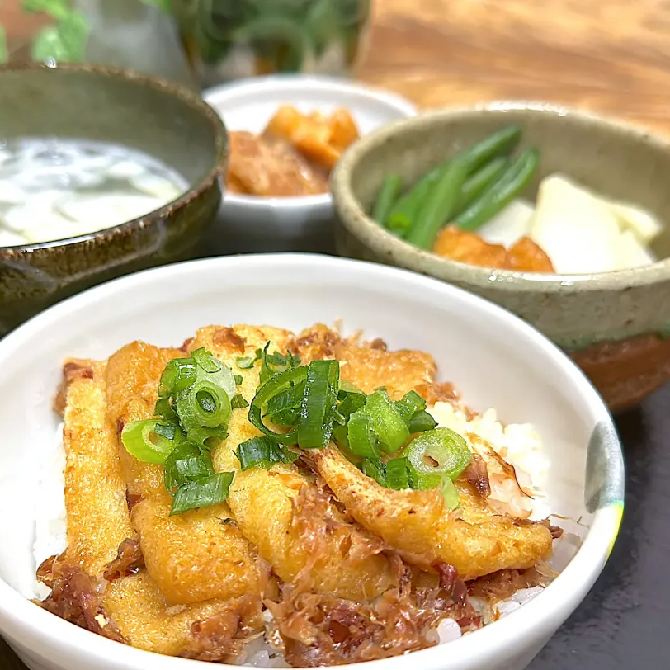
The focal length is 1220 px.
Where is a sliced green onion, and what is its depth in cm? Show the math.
Pixel: (318, 404)
Edge pixels: (311, 447), (326, 360)
Apparent size = sqrt((326 - 311)^2 + (447 - 360)^2) = 88 px
Real size: about 1.7 cm
Depth = focal length * real size / apparent size = 1220 * 1.7 / 88 = 23.6 cm
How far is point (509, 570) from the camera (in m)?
0.230
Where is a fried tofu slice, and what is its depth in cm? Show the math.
Pixel: (282, 491)
Edge pixels: (205, 327), (337, 595)
Apparent size = sqrt((337 - 205)^2 + (595 - 327)^2) = 299 px
Real size: about 5.5 cm
Depth = focal length * real size / apparent size = 1220 * 5.5 / 299 = 22.4 cm
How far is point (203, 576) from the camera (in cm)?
21.9
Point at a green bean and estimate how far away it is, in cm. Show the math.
Pixel: (439, 205)
Edge pixels: (417, 247), (461, 160)
Apparent size = sqrt((461 - 417)^2 + (247 - 160)^2) = 97 px
Real size: about 2.8 cm
Depth = focal length * real size / apparent size = 1220 * 2.8 / 97 = 35.2 cm
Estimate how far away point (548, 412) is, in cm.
26.5
